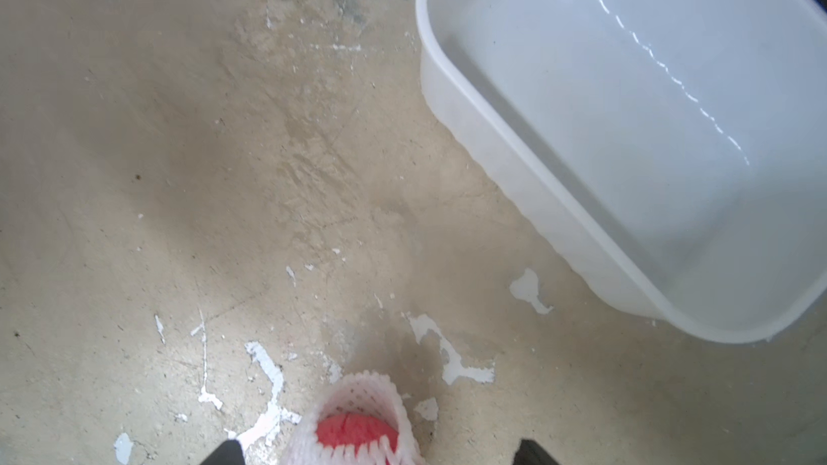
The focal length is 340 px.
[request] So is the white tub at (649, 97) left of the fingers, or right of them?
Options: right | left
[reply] right
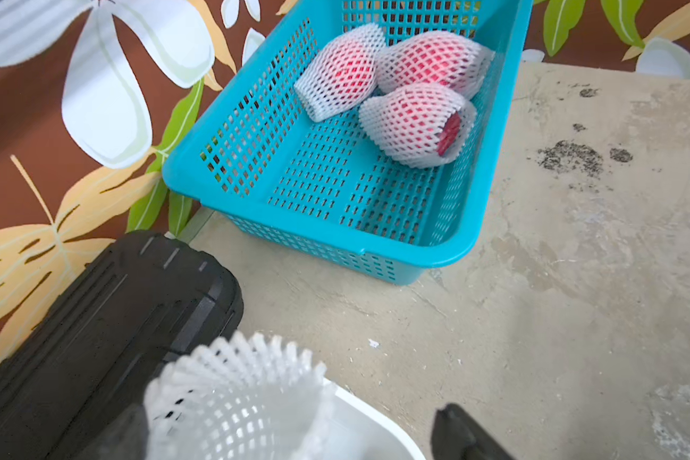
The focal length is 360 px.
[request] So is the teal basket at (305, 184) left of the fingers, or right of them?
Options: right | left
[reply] right
